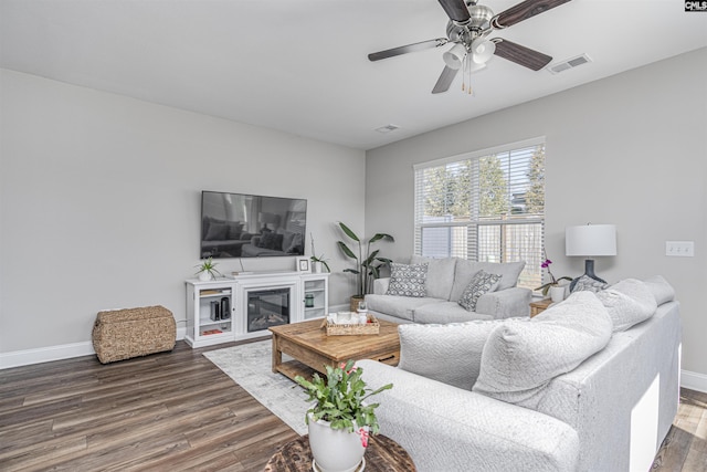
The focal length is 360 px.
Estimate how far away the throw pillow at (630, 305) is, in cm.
158.4
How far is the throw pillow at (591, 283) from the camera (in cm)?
306.0
